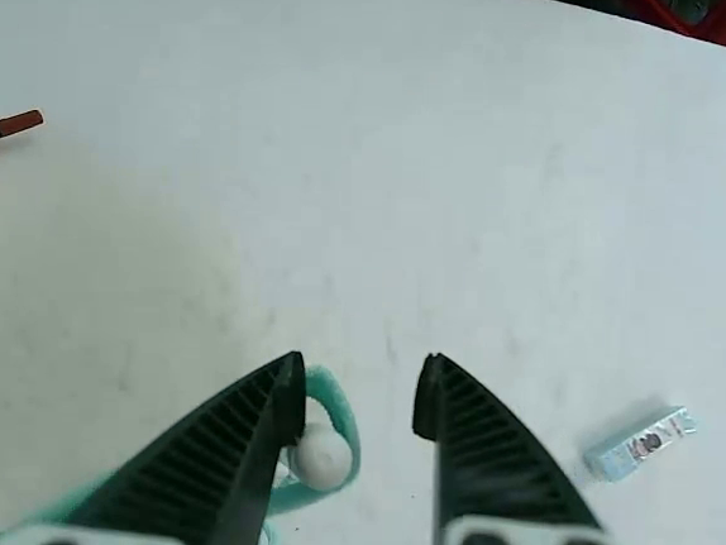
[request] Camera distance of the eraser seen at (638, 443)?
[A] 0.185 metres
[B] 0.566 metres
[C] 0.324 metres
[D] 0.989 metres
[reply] C
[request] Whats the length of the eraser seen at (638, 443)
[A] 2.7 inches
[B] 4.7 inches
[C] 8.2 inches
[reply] A
